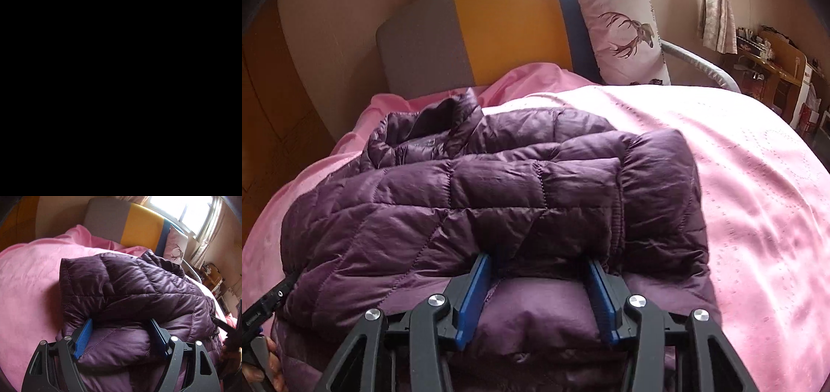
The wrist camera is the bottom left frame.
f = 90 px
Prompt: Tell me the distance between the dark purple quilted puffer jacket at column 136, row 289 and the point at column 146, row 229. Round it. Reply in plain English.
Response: 91 cm or so.

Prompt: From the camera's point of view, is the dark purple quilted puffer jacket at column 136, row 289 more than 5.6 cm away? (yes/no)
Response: Yes.

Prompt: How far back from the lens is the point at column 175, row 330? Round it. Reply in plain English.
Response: That's 10 cm.

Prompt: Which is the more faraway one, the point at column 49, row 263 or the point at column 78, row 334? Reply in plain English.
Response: The point at column 49, row 263 lies farther out.

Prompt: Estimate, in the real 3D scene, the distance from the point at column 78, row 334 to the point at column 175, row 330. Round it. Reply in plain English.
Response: About 12 cm apart.

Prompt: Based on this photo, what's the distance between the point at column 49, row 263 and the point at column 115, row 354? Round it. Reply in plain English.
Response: That's roughly 23 cm.

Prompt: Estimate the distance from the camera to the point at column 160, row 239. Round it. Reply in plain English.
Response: Its depth is about 78 cm.

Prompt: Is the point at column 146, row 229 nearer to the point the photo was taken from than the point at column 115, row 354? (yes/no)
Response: No.

